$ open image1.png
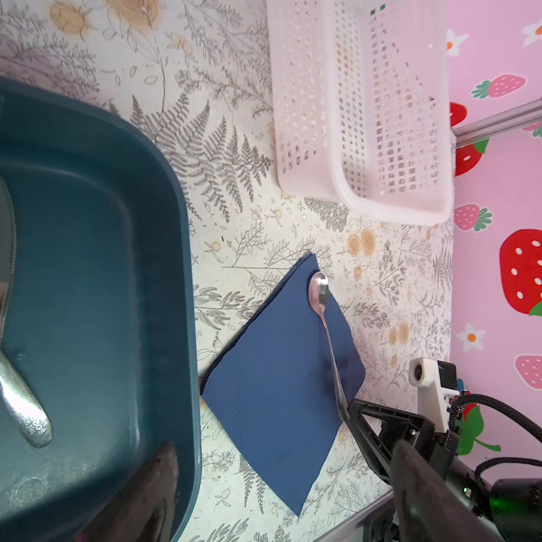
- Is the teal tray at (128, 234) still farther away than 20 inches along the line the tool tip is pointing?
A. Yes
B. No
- B
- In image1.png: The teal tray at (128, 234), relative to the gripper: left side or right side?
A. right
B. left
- B
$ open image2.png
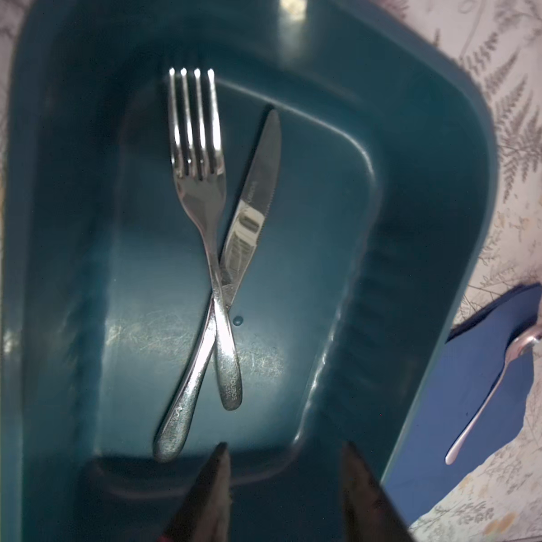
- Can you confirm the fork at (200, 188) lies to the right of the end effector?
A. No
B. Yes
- A
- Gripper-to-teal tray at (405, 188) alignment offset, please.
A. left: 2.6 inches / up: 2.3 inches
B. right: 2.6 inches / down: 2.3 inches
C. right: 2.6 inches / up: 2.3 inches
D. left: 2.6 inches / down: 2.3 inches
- C
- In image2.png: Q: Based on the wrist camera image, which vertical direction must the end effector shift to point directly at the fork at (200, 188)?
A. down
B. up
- B
